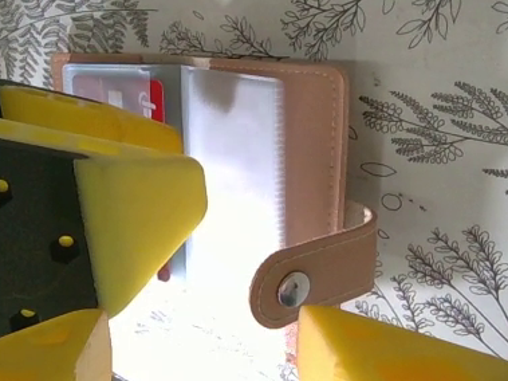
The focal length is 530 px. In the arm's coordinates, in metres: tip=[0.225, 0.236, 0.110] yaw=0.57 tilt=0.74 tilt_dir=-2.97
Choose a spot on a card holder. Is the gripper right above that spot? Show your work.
Card holder: at (330, 248)
Where the gripper would land: (326, 251)
Offset right in the image: about -0.002 m
Offset up in the image: about -0.001 m
Image right, in the arm's axes = (cos(yaw), sin(yaw)) = (cos(0.57), sin(0.57)) = (0.842, 0.540)
Image up, in the arm's axes = (-sin(yaw), cos(yaw)) = (-0.540, 0.842)
Move = offset right * image right + offset up * image up = -0.002 * (0.842, 0.540) + (-0.001) * (-0.540, 0.842) = (-0.001, -0.002) m
New position = tip + move = (0.225, 0.236) + (-0.001, -0.002) = (0.224, 0.234) m
Distance to move = sqrt((-0.001)^2 + (-0.002)^2) = 0.002 m
Lined up (within 0.02 m)? 0.002 < 0.02, so yes
